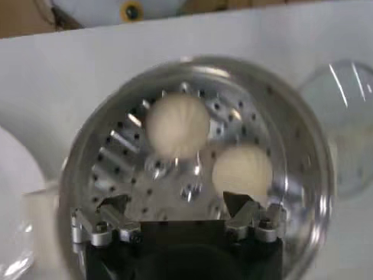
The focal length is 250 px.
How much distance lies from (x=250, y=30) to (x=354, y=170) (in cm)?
38.6

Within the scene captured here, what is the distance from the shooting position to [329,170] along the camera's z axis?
28.5 cm

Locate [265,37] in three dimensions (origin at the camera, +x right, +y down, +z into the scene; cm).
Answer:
(15.0, -19.5, 49.4)

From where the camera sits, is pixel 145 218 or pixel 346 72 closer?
pixel 145 218

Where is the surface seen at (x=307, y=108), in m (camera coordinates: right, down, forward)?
(0.125, -0.033, 0.269)

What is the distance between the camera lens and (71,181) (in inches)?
9.86

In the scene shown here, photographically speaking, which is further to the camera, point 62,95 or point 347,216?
point 347,216

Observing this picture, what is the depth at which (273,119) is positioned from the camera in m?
0.324

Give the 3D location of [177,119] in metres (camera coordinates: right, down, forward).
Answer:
(-0.011, -0.021, 0.263)

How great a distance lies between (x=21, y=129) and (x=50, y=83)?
91mm

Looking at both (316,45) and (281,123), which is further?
(316,45)

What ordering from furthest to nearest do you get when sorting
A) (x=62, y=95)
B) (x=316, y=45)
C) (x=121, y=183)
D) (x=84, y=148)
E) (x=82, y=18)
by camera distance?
(x=82, y=18) > (x=316, y=45) > (x=62, y=95) > (x=121, y=183) > (x=84, y=148)

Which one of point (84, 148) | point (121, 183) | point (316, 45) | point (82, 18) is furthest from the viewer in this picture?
point (82, 18)

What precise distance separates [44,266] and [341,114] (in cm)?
60.6

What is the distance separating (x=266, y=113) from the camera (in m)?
0.325

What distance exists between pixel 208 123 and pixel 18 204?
353 millimetres

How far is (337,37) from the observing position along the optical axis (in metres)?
0.538

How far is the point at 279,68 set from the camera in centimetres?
51.1

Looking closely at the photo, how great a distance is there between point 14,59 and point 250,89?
0.361m

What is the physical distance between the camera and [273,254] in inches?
5.55

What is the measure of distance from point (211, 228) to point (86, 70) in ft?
1.167

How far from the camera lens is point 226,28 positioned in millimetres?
470

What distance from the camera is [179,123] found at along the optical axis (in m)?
0.262
